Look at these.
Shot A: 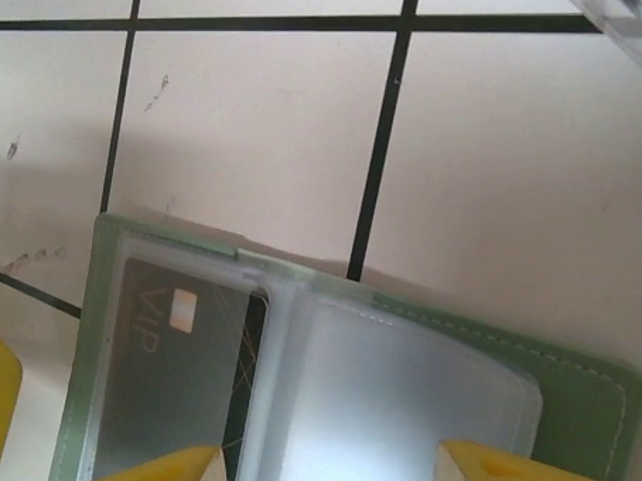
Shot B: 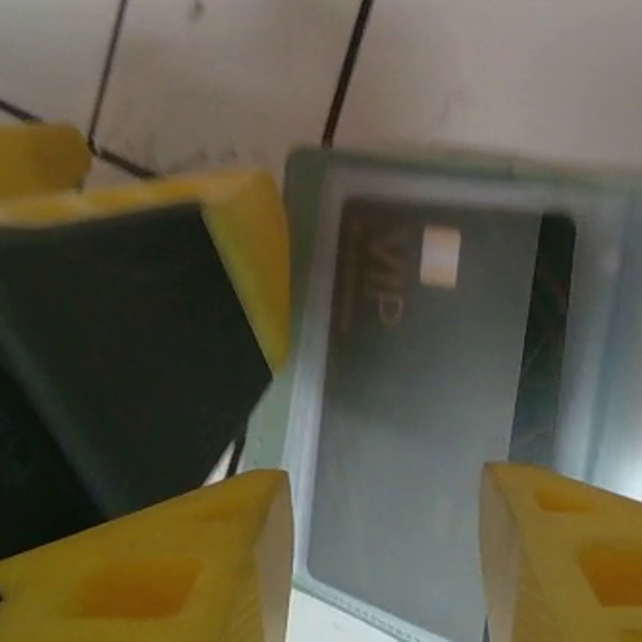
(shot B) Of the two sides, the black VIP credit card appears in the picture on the right.
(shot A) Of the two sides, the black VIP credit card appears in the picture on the left.
